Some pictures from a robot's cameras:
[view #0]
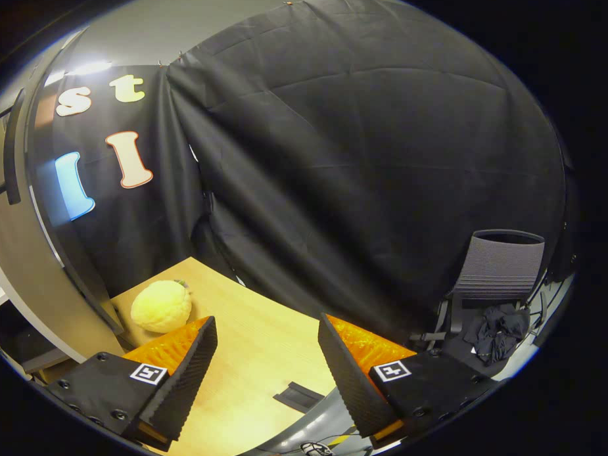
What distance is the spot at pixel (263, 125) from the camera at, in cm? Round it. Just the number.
65

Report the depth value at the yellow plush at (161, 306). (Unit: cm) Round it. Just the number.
40

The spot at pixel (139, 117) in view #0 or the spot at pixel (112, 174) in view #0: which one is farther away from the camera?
spot at pixel (139, 117) in view #0

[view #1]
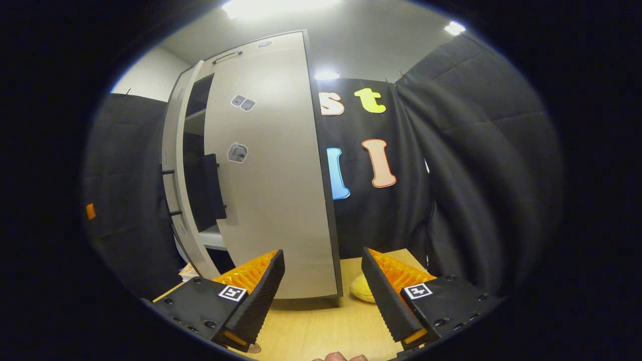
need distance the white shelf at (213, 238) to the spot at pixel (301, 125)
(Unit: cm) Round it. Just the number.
53

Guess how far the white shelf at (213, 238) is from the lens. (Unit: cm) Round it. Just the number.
45

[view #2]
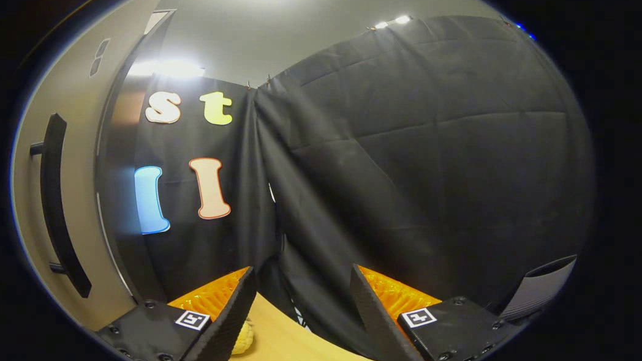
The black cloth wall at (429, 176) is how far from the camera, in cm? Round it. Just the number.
51

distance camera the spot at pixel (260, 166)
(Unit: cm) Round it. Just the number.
100

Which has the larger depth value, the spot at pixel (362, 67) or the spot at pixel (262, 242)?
spot at pixel (262, 242)

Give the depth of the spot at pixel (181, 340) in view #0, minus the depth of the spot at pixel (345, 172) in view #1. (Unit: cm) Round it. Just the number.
-70

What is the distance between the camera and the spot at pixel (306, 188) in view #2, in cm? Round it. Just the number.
85

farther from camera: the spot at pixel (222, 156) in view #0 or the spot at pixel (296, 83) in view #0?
spot at pixel (222, 156) in view #0

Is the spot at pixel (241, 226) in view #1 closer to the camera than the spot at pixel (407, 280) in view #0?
yes

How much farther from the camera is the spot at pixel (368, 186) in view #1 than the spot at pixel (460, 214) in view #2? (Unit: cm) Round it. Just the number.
37

